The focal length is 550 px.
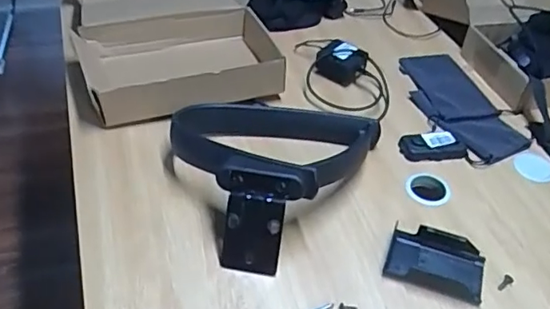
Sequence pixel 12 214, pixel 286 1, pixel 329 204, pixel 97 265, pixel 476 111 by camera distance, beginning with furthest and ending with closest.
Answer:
1. pixel 12 214
2. pixel 286 1
3. pixel 476 111
4. pixel 329 204
5. pixel 97 265

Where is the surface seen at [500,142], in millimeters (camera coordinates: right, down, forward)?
(391, -21, 937)

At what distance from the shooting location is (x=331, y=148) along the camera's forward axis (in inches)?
35.75

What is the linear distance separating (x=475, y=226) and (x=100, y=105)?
0.598m

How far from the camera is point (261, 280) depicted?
27.54 inches

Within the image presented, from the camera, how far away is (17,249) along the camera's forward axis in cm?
167.1

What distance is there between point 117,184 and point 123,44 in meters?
0.375

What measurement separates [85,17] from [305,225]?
73.1cm

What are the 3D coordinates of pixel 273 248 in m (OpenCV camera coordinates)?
(-0.002, 0.120, 0.702)

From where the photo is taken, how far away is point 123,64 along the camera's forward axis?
1.100 m

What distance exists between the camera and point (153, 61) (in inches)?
43.79

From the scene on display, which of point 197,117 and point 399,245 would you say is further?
point 197,117

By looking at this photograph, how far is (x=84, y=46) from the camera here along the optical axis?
104.8 centimetres

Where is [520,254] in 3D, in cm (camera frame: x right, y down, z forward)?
(34.9, 14.2, 75.9)

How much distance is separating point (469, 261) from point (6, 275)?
138.2 cm

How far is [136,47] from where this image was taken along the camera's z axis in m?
1.091

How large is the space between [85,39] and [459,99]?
70.3 centimetres

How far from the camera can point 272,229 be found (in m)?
0.698

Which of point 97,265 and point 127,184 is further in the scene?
point 127,184

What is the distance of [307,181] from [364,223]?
0.127m

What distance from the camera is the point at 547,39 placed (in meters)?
1.149

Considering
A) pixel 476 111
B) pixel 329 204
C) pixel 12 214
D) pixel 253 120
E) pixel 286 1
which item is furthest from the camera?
pixel 12 214

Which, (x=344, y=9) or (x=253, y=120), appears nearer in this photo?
(x=253, y=120)
